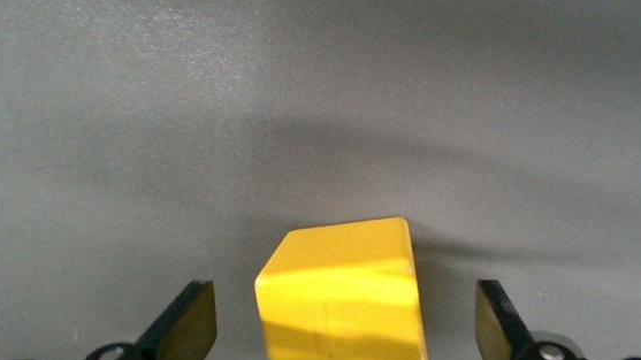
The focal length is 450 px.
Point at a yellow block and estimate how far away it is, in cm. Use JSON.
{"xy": [335, 289], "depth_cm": 12.9}
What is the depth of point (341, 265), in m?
0.134
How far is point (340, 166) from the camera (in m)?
0.178
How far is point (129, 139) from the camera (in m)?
0.180
